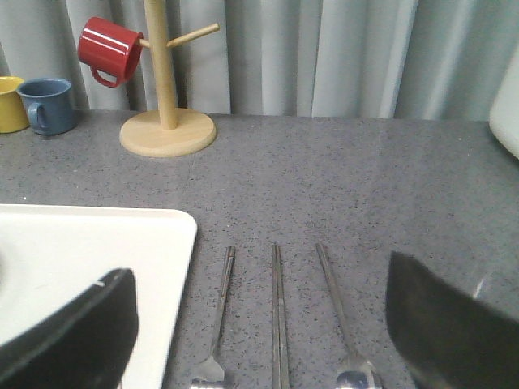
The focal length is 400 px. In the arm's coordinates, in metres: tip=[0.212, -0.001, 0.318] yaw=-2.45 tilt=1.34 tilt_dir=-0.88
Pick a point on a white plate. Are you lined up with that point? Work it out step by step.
White plate: pixel (57, 249)
Where the gripper would land if it went straight down: below the image
Offset right in the image: about -0.217 m
Offset up in the image: about 0.233 m
Image right, in the arm's axes = (cos(yaw), sin(yaw)) = (cos(-2.45), sin(-2.45)) = (-0.770, -0.638)
Image up, in the arm's axes = (-sin(yaw), cos(yaw)) = (0.638, -0.770)
Move = offset right * image right + offset up * image up = -0.217 * (-0.770, -0.638) + 0.233 * (0.638, -0.770) = (0.316, -0.041) m
Goal = tip + move = (0.212, -0.001) + (0.316, -0.041) = (0.528, -0.042) m
Length of the move = sqrt(0.316^2 + (-0.041)^2) = 0.319 m
Lined up (within 0.02 m)? 0.319 >= 0.02, so no
